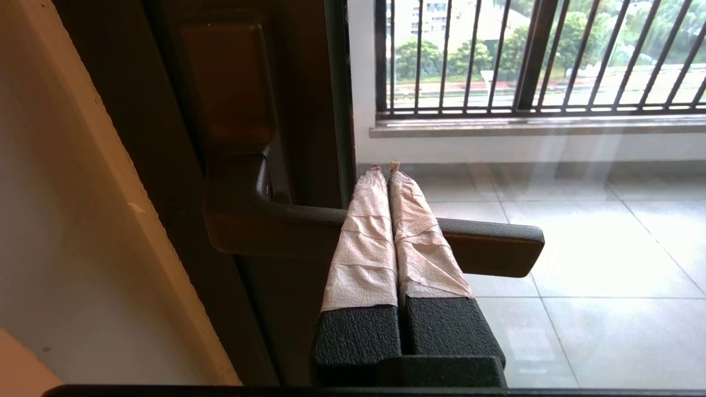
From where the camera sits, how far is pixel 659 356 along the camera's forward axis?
1.095m

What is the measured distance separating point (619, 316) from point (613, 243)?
0.299 meters

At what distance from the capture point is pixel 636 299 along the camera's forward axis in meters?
1.202

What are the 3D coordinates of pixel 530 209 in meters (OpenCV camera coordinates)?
(0.714, 0.026, 1.450)

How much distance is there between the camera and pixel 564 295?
1.219 meters

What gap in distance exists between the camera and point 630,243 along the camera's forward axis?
1344mm

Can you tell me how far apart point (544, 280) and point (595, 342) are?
0.231 meters

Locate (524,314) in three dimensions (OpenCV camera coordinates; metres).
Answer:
(0.555, 0.362, 1.166)

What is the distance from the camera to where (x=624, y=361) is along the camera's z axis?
1.087 meters

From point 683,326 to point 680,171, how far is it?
2.559 feet

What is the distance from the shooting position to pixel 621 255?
1314 millimetres

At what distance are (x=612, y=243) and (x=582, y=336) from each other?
1.391ft

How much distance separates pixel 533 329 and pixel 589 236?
0.488 metres

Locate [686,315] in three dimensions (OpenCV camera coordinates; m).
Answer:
(1.083, 0.364, 1.164)

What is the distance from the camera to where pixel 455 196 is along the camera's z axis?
1.524m

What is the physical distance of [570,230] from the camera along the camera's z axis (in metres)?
1.383

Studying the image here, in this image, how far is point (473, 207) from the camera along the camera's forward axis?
147.7 centimetres

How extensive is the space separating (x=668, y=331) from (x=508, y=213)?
2.001 ft
